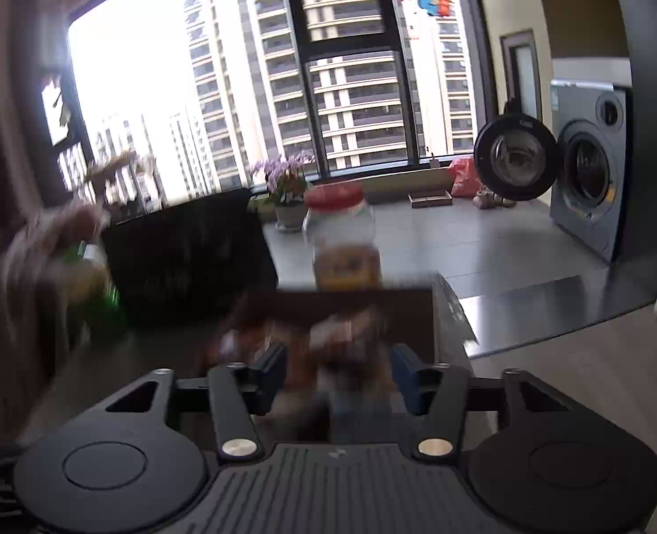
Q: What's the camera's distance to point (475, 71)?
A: 6.5 ft
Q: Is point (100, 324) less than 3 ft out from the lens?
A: Yes
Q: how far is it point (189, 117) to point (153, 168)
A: 1.6 ft
